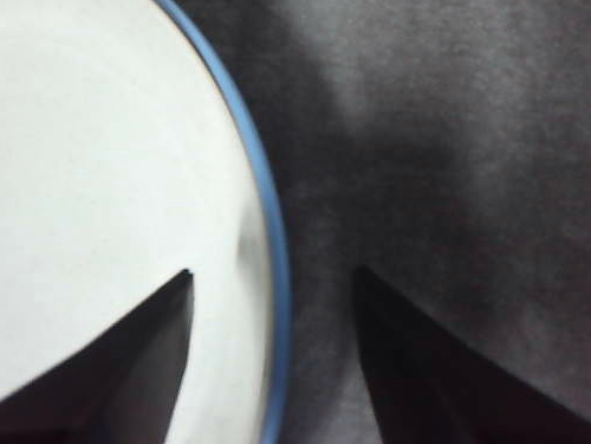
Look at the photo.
Report the depth value at the white plate located at (67,166). I need it in centimeters.
15.5 centimeters

left or right for the white plate located at (67,166)
left

How far up or down in the gripper frame must the TCP shift to be aligned with the white plate located at (67,166)? I need it in centimeters.
up: 1.4 centimeters

